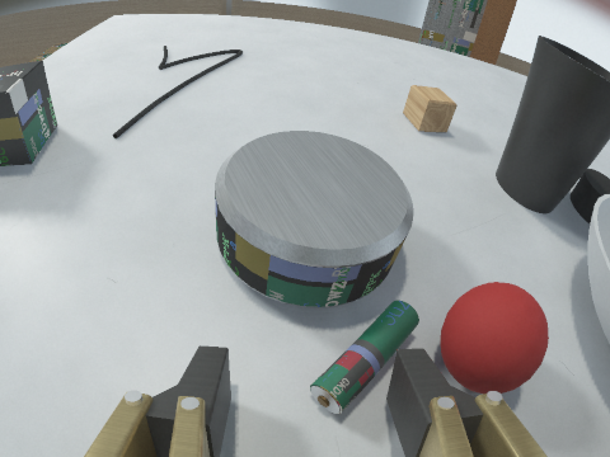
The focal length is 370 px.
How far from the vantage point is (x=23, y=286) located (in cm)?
13.0

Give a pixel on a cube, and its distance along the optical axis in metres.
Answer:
[428, 109], 0.257 metres

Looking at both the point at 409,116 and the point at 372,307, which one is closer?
the point at 372,307

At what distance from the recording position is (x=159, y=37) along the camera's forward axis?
36.6 centimetres

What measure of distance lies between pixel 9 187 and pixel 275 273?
173mm

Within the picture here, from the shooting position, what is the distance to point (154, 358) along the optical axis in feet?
0.401

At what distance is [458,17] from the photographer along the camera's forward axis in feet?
4.321

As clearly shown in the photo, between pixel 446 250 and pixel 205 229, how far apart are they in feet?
0.402

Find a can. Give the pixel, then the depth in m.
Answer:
[310,217], 0.135 m

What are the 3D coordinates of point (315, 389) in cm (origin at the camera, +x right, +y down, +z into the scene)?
(0.4, 5.3, 11.5)

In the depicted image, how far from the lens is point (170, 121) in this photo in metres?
0.235

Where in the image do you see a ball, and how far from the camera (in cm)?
(494,338), 10.6 cm

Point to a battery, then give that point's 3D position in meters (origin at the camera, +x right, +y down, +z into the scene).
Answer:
(365, 357), at (0.021, 0.044, 0.121)

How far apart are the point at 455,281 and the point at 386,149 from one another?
11.1cm

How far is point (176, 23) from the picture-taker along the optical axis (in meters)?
0.412

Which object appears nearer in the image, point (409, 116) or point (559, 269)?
point (559, 269)

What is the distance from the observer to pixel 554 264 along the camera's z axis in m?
0.190

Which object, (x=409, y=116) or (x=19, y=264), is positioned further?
(x=409, y=116)

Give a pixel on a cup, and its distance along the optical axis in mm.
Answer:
(559, 125), 178 mm

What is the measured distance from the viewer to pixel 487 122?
315 mm

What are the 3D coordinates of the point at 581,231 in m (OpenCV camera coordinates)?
(0.202, 0.002, 0.219)

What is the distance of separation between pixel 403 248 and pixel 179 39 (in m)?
0.343
